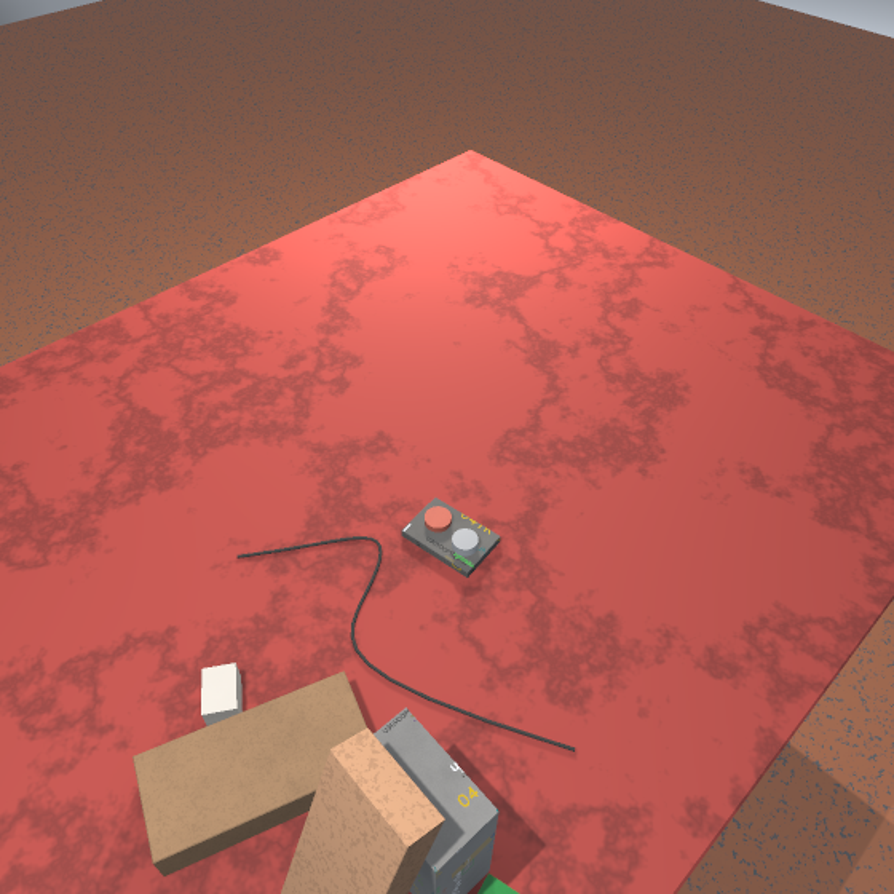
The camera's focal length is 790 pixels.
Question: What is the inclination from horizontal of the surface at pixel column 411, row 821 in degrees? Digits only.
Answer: 22

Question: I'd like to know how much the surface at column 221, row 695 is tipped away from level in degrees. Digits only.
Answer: 0

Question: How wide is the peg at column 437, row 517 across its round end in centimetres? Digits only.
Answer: 2.6

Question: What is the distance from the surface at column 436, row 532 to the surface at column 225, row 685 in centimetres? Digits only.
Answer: 23.3

